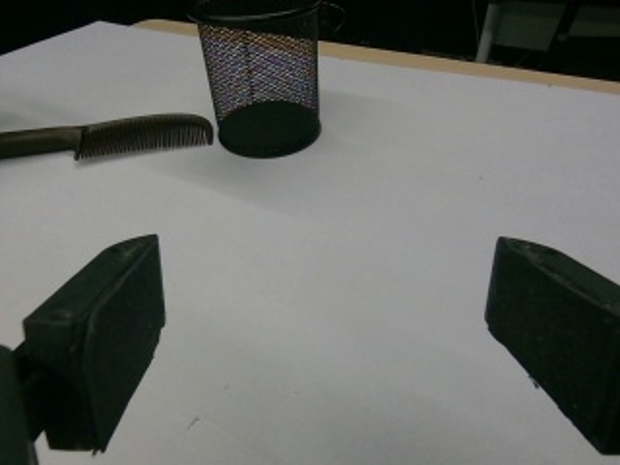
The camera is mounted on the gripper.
Taking depth into account, pixel [231, 361] and pixel [22, 64] are 49.6cm apart.
Taking depth into account, pixel [582, 338] and pixel [347, 181] are 22.2cm apart.
Taking depth into account, pixel [425, 208] and pixel [403, 229] are 2.4cm apart.
Along the camera's viewing axis, pixel [231, 361] is 18.8cm out.
Of pixel [582, 338] and pixel [347, 181], the one with the larger depth is pixel [347, 181].
Looking at pixel [403, 229] and pixel [22, 64], the camera sits closer to pixel [403, 229].
